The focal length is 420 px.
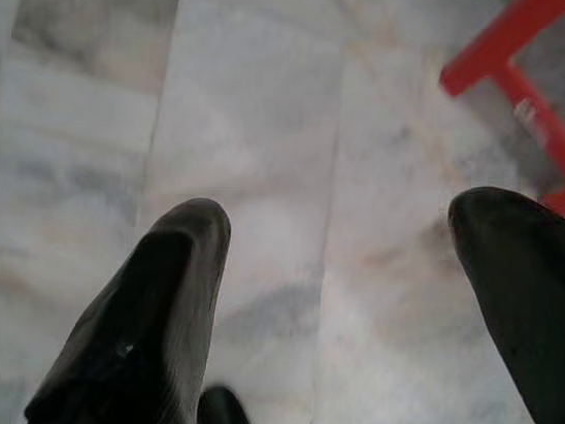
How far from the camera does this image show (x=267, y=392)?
2.119ft

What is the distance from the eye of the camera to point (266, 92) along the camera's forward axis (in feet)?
2.448

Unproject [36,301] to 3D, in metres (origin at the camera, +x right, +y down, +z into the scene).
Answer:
(-0.401, 0.146, 0.672)

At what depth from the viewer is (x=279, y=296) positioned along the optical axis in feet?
2.208

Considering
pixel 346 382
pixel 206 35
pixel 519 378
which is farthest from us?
pixel 206 35

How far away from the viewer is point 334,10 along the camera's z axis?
0.799 metres

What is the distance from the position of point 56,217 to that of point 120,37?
0.358 metres

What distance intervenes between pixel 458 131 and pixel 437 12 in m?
0.258

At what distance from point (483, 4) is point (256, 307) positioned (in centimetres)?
73.1

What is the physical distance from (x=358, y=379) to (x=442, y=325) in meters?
0.159

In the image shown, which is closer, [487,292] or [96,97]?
[487,292]

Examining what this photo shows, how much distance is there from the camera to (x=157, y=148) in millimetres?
722

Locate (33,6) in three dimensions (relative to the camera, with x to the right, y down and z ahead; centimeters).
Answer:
(-49.7, -41.0, 81.4)

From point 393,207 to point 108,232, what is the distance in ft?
1.566

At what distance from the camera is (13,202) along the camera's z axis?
2.318 feet

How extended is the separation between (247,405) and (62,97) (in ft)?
2.080

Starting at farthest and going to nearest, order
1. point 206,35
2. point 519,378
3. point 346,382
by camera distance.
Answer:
point 206,35 → point 346,382 → point 519,378

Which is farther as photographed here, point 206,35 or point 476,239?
point 206,35

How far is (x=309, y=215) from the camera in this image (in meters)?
0.699

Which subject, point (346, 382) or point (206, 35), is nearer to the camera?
point (346, 382)

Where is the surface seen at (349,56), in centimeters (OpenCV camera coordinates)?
(12.4, -28.9, 77.3)

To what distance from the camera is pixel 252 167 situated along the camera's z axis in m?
0.713

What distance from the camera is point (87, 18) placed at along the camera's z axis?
79.7 cm
